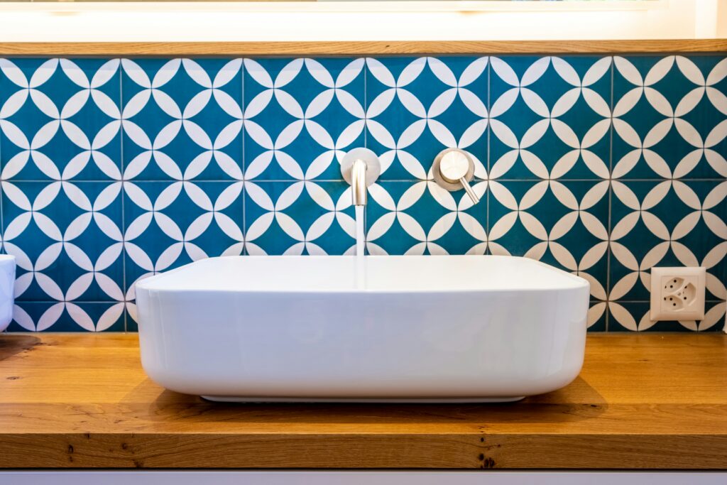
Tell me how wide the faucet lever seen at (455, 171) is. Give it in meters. 0.067
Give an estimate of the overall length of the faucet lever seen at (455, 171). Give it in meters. 0.099
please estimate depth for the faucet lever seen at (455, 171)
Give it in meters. 1.116
